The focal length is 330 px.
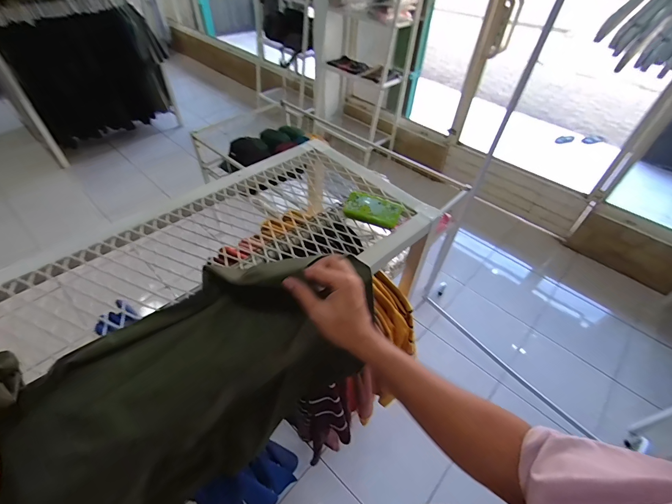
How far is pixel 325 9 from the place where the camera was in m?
2.325

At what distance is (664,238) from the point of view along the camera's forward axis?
1.893m

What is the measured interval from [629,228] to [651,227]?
3.64 inches

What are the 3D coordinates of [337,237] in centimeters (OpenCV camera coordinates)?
(0.3, -2.7, 63.9)

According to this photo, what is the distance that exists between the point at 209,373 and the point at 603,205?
7.906 feet

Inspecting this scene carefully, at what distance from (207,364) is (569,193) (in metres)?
2.388

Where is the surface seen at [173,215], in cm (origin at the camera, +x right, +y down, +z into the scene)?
(-32.3, -7.3, 66.4)

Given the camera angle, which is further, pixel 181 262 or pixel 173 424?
pixel 181 262

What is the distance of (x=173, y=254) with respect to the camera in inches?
23.48

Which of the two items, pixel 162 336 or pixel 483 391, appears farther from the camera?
pixel 483 391

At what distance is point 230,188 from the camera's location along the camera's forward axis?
0.731 metres

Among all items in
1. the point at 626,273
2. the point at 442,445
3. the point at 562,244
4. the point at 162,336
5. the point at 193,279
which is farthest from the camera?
the point at 562,244

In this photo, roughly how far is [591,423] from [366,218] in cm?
187.1

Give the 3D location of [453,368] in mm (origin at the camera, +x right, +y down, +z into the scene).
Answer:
(611, 607, 1736)

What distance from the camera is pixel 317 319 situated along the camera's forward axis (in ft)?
1.396

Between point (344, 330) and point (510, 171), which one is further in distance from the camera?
point (510, 171)

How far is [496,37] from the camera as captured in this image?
1.909 metres

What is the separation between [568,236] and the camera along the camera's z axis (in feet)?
7.369

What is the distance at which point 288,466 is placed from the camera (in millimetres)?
747

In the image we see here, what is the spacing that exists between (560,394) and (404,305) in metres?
1.529

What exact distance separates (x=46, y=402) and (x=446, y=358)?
168.0cm

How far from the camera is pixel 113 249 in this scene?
0.598 metres

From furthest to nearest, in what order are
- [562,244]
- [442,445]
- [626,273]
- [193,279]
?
[562,244], [626,273], [193,279], [442,445]
